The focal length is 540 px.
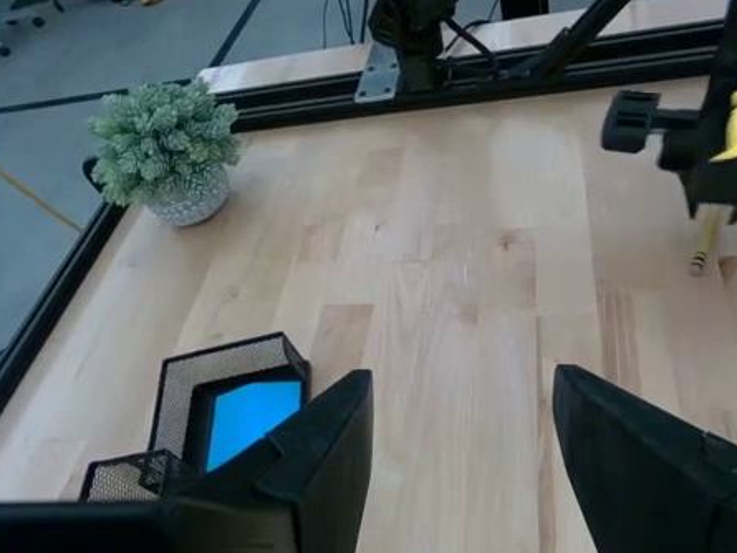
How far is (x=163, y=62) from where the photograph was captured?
3.232 meters

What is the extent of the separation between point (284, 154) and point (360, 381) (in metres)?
0.605

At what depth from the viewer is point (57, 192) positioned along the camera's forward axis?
2.606 m

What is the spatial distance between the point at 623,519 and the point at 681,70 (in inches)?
24.25

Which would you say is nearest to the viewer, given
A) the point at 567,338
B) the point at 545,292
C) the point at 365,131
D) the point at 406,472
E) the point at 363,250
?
the point at 406,472

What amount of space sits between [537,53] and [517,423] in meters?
0.454

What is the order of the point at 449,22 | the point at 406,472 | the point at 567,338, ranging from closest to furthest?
1. the point at 406,472
2. the point at 567,338
3. the point at 449,22

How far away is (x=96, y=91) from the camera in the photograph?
3.225 metres

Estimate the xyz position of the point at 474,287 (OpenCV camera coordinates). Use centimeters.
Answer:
(9.2, 0.9, 45.9)

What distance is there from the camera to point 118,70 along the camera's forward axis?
333.1 cm

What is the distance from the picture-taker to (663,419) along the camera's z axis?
7.5 centimetres

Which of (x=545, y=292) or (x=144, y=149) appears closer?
(x=545, y=292)

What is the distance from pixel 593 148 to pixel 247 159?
1.341ft

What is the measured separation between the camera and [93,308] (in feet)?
1.923

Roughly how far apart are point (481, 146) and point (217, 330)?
1.082 feet

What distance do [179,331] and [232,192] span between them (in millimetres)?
194

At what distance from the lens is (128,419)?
478mm

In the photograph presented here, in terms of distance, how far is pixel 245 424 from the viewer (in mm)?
427

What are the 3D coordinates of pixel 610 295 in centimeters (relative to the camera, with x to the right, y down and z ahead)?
(19.4, 1.5, 41.4)

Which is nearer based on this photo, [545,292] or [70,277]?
[545,292]

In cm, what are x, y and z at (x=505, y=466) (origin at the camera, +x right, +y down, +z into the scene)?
(9.4, 12.9, 35.6)

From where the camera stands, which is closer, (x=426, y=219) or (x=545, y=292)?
(x=545, y=292)

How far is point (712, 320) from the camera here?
376mm
